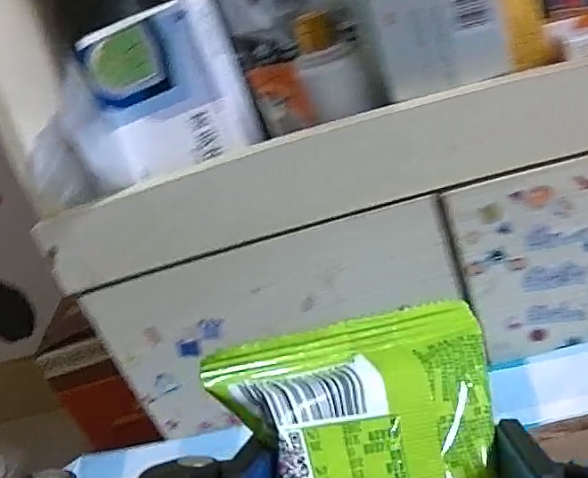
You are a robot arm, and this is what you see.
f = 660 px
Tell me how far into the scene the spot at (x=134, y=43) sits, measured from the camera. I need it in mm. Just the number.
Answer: 411
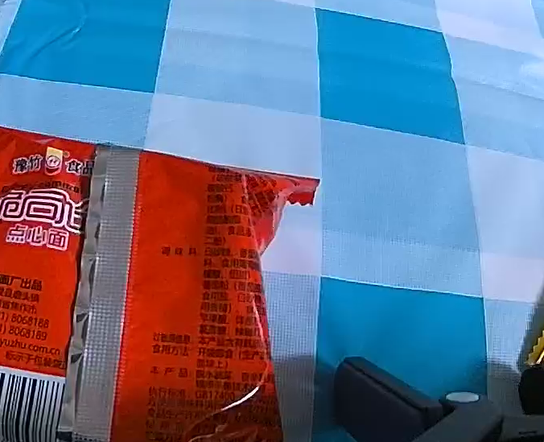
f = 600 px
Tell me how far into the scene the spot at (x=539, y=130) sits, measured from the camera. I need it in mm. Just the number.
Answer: 217
